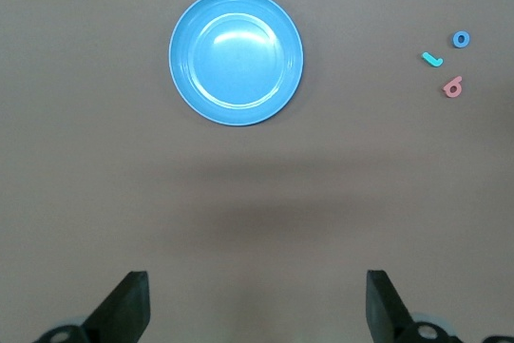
1. Sideways adjustment for the blue plate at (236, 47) (millimetres)? Format: JSON Positive means right.
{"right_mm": -61}
2. How far in front of the tool tip does the blue plate sit along the tool axis, ignoring sideways offset (millimetres)? Format: JSON
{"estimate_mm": 411}
3. Am I supposed to move up or down in my camera frame to point at the blue plate? Format: JSON
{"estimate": "up"}
